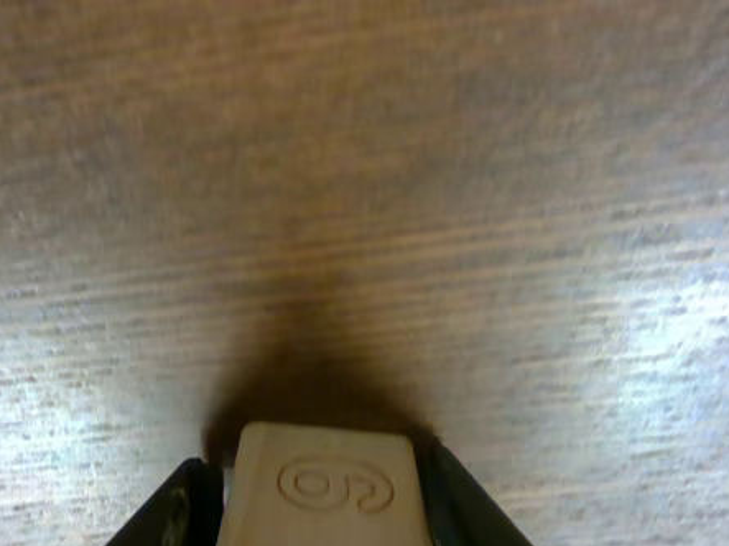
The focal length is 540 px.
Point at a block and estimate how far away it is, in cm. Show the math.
Location: (325, 533)
Edges: (226, 507), (422, 507)
Size in pixels = 422 − 226 = 196 px
Actual size ≈ 2.8 cm
Distance = focal length × actual size ÷ size in pixels = 540 × 2.8 ÷ 196 = 7.7 cm
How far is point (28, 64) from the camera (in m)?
0.071
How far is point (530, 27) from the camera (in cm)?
6.6
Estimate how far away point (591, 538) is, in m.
0.103
